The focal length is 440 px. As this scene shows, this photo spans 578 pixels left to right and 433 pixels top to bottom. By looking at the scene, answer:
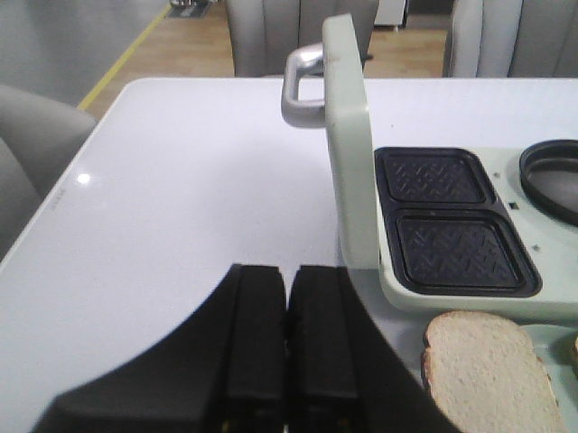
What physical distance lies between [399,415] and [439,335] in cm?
36.2

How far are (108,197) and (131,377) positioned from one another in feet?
1.953

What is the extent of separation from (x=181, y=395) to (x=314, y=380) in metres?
0.022

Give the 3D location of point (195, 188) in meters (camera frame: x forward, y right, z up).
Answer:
(0.633, -0.135, 0.012)

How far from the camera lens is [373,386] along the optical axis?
2.88 inches

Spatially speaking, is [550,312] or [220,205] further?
[220,205]

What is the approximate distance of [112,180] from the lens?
2.123 ft

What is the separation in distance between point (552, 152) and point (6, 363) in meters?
0.658

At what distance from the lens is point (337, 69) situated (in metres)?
0.359

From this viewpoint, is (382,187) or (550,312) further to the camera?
(382,187)

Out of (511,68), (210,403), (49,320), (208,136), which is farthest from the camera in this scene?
(511,68)

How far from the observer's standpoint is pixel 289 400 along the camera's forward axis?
76mm

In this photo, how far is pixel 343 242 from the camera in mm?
370

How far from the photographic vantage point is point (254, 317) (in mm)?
94

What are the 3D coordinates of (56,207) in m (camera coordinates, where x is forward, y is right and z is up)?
(0.602, -0.315, -0.014)

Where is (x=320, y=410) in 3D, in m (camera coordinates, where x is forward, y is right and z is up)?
(0.072, 0.005, -0.034)

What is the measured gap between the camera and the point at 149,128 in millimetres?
758

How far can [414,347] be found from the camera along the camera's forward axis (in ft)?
1.426

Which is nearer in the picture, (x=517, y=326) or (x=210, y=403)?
(x=210, y=403)

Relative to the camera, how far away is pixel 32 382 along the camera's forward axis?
409mm

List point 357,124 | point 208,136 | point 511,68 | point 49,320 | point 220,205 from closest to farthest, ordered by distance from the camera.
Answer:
point 357,124
point 49,320
point 220,205
point 208,136
point 511,68

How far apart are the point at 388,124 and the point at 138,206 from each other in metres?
0.431

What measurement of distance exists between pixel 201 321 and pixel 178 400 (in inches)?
0.99
